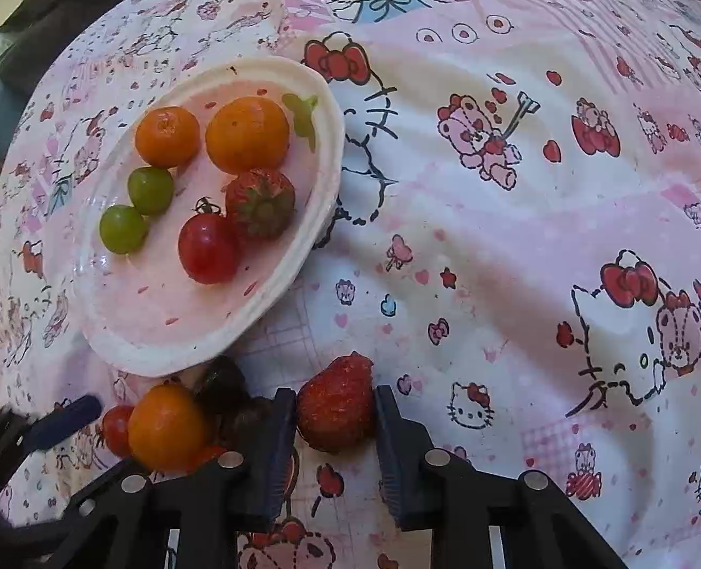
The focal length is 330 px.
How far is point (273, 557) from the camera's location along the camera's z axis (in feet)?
0.326

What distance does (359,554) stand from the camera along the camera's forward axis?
0.094m

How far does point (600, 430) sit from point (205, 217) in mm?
184

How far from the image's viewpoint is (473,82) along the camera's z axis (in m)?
0.128

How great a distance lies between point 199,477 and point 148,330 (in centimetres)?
12.0

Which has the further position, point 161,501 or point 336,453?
point 336,453

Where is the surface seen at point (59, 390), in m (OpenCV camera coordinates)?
(-0.208, 0.070, 0.157)

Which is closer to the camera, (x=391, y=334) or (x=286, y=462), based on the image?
(x=286, y=462)

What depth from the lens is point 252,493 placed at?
6.4 cm

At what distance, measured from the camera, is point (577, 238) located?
100 millimetres

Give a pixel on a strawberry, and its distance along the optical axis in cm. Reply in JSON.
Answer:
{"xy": [335, 409], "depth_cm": 10.4}

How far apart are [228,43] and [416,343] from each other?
0.841 ft

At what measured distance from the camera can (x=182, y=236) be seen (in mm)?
141

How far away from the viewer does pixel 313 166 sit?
0.477ft

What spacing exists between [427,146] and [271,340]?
4.32 inches

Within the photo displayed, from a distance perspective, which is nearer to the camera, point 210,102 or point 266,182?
point 266,182

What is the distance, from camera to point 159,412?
4.64 inches

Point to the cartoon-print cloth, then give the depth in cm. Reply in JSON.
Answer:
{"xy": [535, 215], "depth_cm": 11.1}

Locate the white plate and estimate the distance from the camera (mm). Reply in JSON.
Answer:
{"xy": [144, 357], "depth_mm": 135}

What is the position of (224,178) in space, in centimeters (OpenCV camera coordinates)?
(-7.2, -6.3, 17.5)
